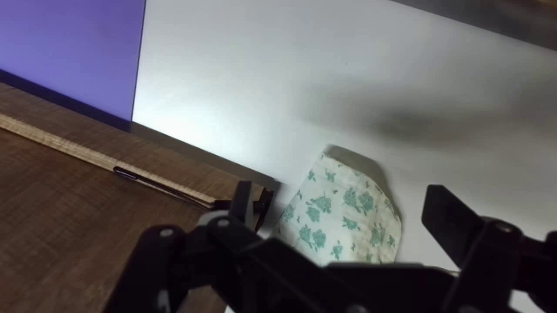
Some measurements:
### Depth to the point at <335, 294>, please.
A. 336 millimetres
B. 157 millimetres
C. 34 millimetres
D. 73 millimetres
D

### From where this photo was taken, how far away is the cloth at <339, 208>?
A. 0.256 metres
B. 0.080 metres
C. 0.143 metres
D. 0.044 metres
A

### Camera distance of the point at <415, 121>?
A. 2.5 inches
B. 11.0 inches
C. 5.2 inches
B

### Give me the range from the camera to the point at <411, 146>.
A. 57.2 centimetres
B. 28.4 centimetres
B

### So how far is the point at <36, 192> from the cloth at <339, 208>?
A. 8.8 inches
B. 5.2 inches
A

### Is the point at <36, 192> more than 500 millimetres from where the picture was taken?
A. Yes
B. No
B

